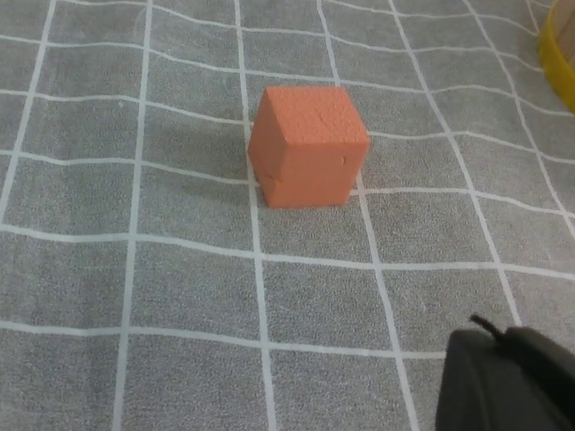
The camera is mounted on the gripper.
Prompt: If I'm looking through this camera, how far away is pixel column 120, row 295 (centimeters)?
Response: About 23.8 centimeters.

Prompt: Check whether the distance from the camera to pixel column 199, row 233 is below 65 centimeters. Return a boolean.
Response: True

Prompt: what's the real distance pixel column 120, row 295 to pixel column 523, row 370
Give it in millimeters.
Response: About 161 millimeters.

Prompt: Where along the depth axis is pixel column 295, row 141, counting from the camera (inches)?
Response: About 10.3 inches.

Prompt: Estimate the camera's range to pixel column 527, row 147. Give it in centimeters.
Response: About 36.2 centimeters.

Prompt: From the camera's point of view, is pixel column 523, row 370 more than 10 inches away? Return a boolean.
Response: False

